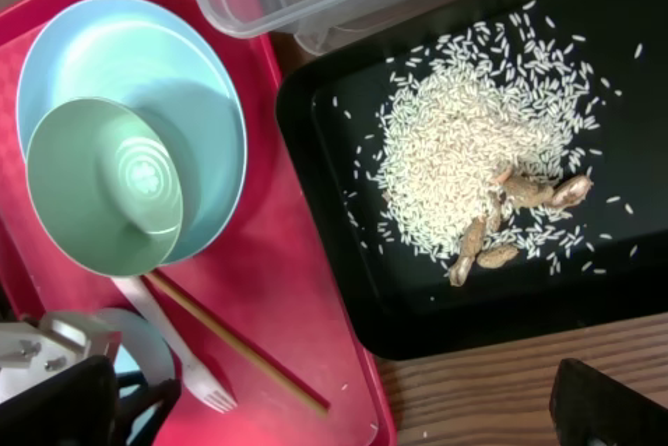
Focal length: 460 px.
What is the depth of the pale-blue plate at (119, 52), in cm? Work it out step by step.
Real size ≈ 18.0 cm
Opposite edges: (36, 38), (241, 191)
Apparent size = √((241 − 36)² + (191 − 38)²) = 256 px
Distance from the camera = focal length × real size ÷ apparent size = 460 × 18.0 ÷ 256 = 32.3 cm
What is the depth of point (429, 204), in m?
0.287
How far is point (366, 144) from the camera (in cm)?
29.2
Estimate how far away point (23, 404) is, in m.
0.069
